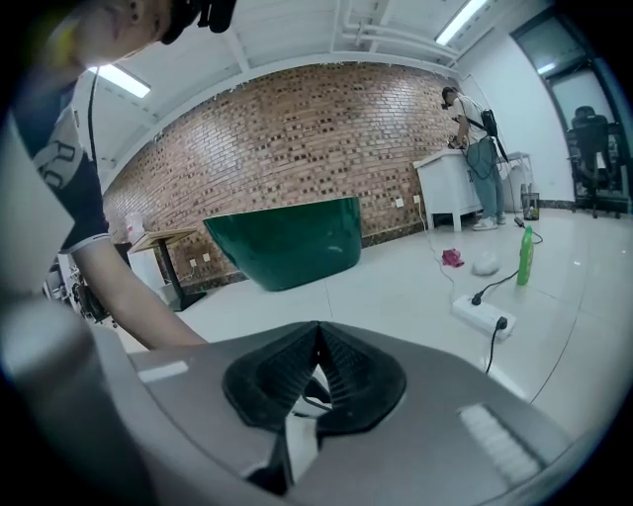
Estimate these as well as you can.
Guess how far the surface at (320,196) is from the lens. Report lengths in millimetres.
1486 mm.
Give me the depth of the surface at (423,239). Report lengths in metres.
1.283 m.
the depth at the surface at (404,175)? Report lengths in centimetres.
147.2 cm.
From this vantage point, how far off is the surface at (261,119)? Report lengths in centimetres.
129.8 cm.
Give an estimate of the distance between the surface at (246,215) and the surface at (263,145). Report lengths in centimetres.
104.2 cm.
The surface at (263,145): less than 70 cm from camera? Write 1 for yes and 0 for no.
0
